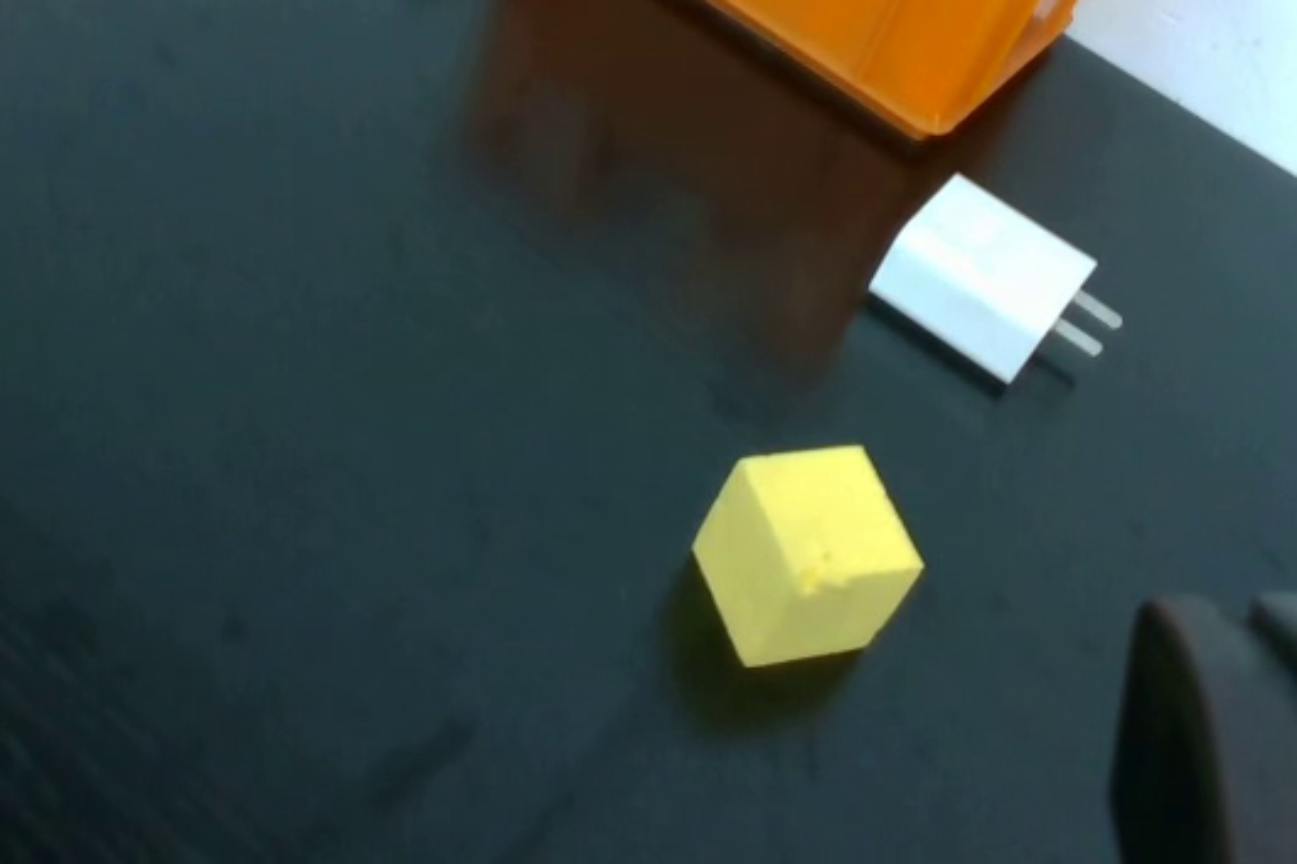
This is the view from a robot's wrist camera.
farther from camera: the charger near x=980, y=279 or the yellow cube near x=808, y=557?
the charger
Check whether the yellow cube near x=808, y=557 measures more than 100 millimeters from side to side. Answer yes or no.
no
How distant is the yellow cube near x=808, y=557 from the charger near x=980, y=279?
13.7 centimeters
